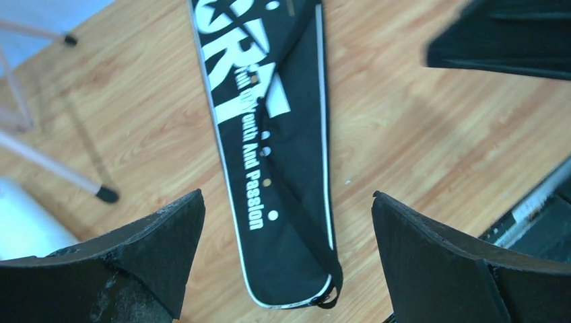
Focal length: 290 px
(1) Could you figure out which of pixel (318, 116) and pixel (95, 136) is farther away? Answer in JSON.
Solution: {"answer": "pixel (95, 136)"}
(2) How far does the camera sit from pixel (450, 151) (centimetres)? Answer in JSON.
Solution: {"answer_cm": 35.0}
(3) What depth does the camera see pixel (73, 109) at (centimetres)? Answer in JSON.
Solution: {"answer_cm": 47.6}
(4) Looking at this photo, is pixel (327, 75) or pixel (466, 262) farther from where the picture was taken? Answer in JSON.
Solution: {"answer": "pixel (327, 75)"}
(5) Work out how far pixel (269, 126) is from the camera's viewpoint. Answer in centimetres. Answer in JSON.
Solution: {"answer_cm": 36.2}
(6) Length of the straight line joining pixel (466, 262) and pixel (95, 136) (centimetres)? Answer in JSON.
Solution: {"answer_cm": 51.6}
